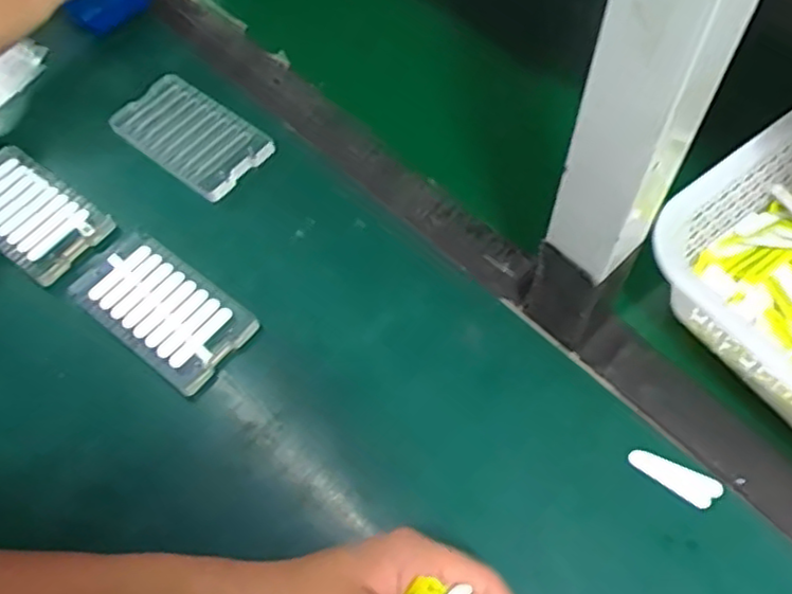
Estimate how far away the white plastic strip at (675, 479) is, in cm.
42.2
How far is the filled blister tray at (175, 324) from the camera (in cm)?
48.1
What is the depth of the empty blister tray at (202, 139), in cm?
55.7
